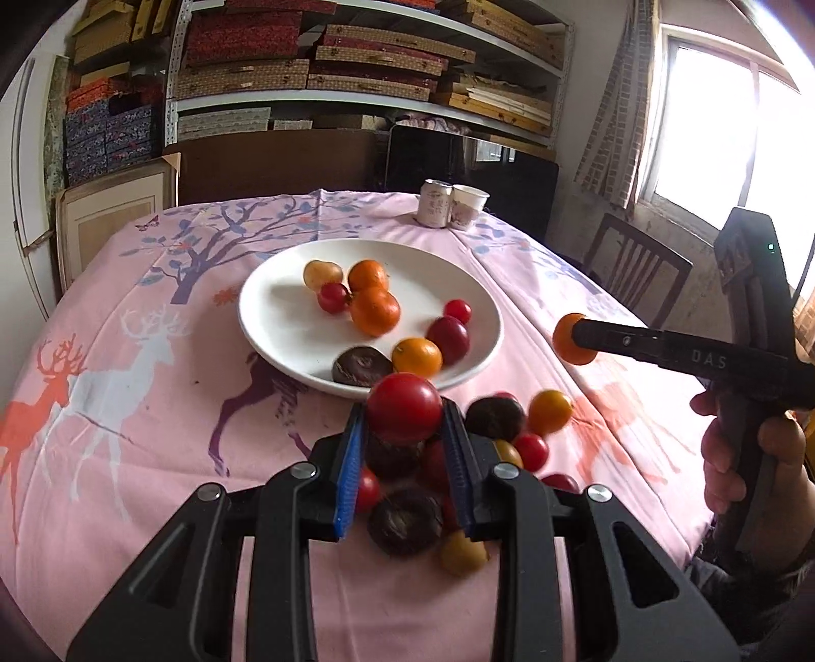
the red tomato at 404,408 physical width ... 2.9 centimeters.
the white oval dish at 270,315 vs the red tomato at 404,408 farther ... The white oval dish.
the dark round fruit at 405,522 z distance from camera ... 15.1 centimeters.
